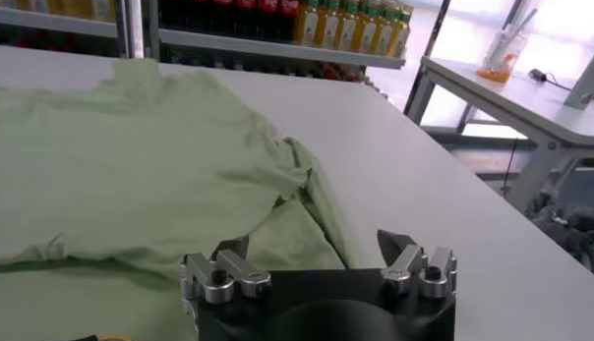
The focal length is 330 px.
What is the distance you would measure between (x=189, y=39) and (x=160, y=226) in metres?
0.918

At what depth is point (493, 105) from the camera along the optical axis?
2.869ft

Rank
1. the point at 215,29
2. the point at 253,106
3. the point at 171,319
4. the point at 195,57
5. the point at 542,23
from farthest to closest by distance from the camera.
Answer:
the point at 542,23 → the point at 195,57 → the point at 215,29 → the point at 253,106 → the point at 171,319

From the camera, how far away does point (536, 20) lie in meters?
2.170

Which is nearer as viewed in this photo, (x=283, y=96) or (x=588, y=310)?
(x=588, y=310)

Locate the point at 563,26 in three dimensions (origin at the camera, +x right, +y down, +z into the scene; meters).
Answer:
(1.918, -1.042, 2.264)

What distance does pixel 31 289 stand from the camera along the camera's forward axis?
202 millimetres

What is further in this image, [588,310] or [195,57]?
[195,57]

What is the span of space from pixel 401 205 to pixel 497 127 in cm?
272.9

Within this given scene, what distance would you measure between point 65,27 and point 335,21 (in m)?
0.816

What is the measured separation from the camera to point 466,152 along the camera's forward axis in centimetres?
240.7

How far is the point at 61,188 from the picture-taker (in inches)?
10.79

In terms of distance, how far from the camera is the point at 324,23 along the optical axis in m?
1.123

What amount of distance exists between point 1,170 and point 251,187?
0.209 m

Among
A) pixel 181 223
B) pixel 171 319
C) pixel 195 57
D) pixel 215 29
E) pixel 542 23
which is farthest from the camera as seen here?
pixel 542 23

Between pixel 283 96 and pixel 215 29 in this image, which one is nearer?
pixel 283 96

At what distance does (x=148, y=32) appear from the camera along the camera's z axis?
38.31 inches

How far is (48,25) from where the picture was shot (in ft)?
2.943

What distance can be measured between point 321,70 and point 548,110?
0.843 m

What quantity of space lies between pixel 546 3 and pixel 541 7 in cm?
3.9

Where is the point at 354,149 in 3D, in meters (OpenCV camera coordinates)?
(0.077, -0.028, 0.430)

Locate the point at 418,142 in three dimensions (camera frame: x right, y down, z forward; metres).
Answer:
(0.185, -0.044, 0.489)

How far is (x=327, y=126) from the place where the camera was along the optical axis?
47.5 centimetres
